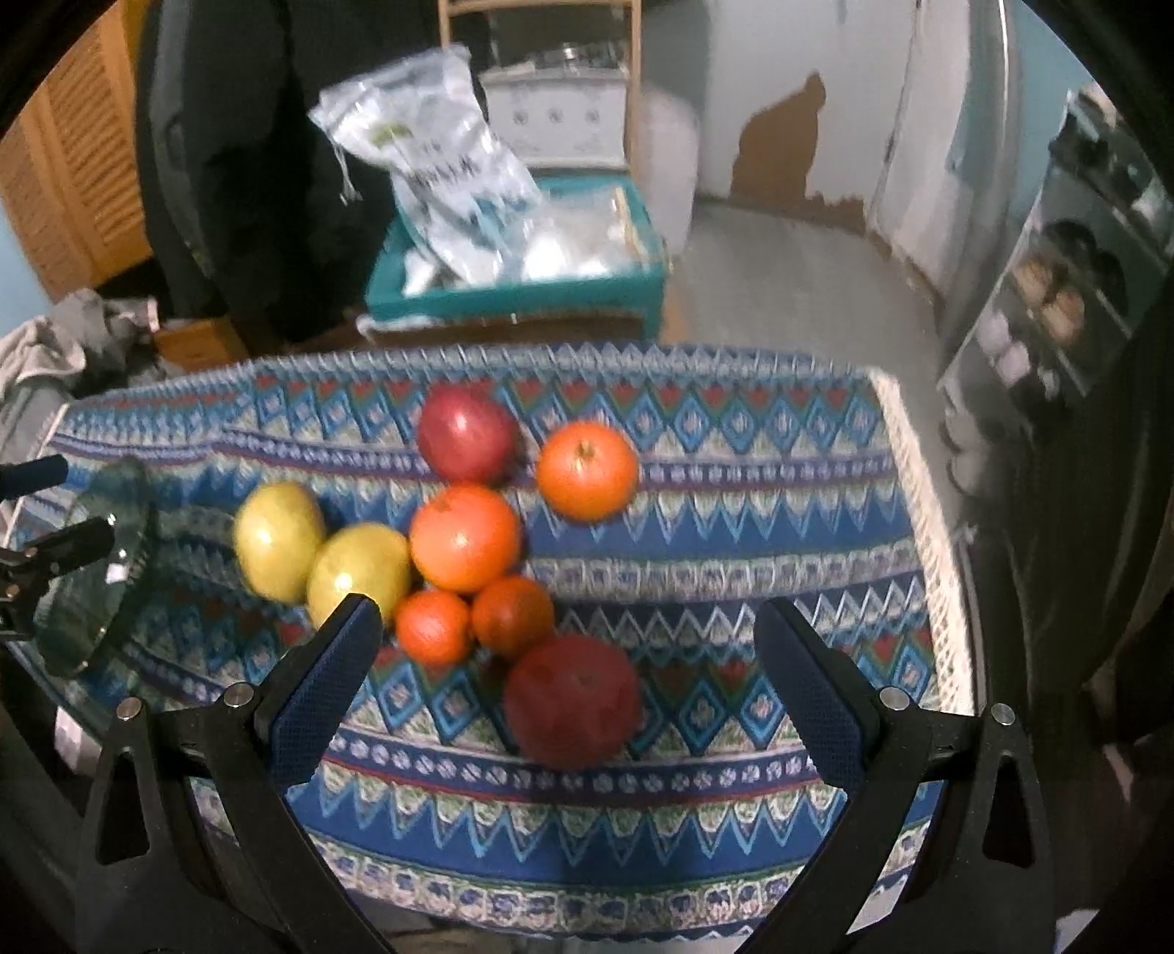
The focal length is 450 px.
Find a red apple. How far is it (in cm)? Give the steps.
Position in the image: (467, 435)
Opposite edges: (418, 424), (520, 447)
Apparent size = sqrt((520 - 418)**2 + (447 - 424)**2) = 105 px
Real size ~ 6.7 cm
Depth = focal length * real size / apparent size = 450 * 6.7 / 105 = 28.7 cm
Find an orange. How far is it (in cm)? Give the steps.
Position in the image: (511, 610)
Opposite edges: (476, 639), (547, 591)
Apparent size = sqrt((547 - 476)**2 + (639 - 591)**2) = 86 px
Real size ~ 4.7 cm
Depth = focal length * real size / apparent size = 450 * 4.7 / 86 = 24.6 cm
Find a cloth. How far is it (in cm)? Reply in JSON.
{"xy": [784, 478], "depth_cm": 30.4}
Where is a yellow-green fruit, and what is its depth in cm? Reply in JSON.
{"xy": [279, 531], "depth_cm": 23.3}
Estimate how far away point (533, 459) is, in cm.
32.5
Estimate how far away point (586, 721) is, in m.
0.19
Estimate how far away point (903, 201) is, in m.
1.04
